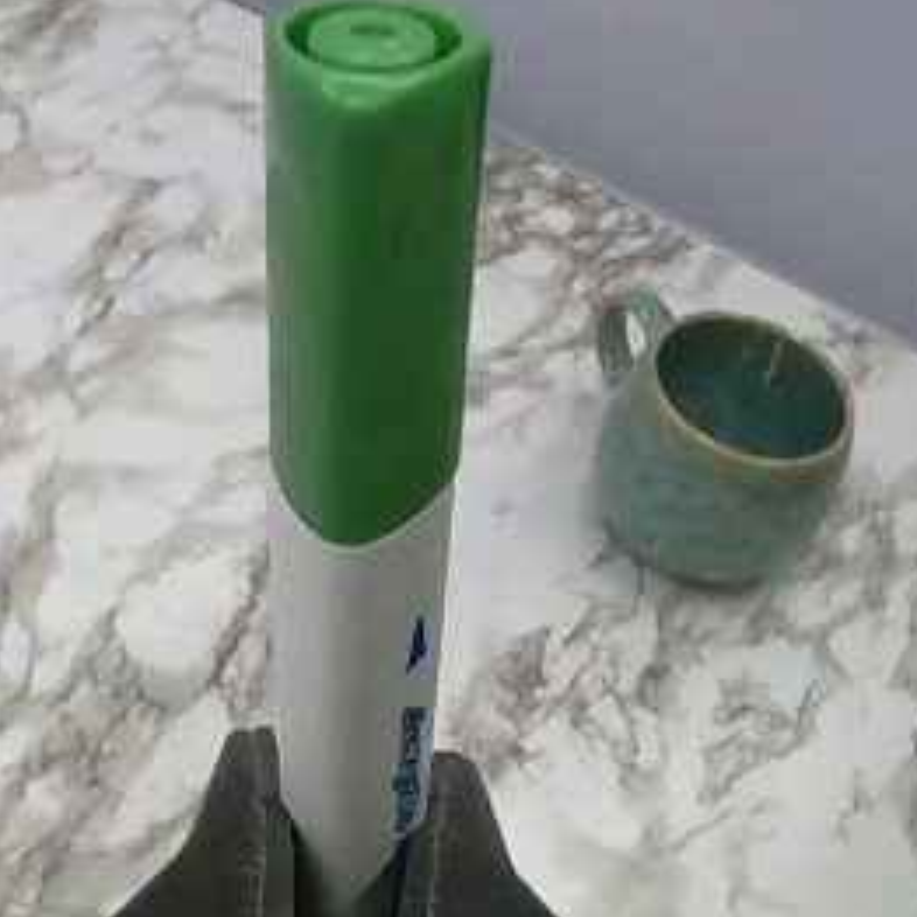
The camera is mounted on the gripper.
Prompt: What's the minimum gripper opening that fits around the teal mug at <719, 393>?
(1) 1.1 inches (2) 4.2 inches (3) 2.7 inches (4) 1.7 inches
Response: (2)

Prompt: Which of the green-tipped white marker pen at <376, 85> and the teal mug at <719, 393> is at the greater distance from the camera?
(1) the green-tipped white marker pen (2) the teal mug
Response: (2)

